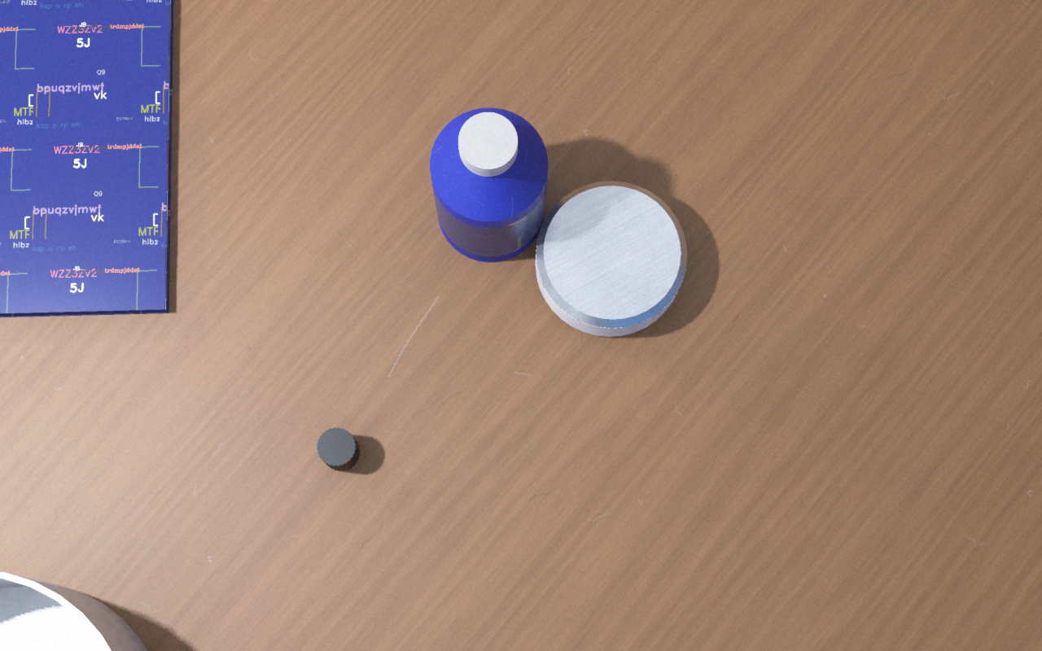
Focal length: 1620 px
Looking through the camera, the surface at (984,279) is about 94.1 cm away.
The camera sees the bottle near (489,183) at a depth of 83.1 cm.
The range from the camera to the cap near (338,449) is 89.1 cm.
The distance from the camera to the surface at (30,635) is 89.5 cm.
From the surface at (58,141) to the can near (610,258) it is 32.8 cm.
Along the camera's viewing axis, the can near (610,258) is 90.6 cm out.
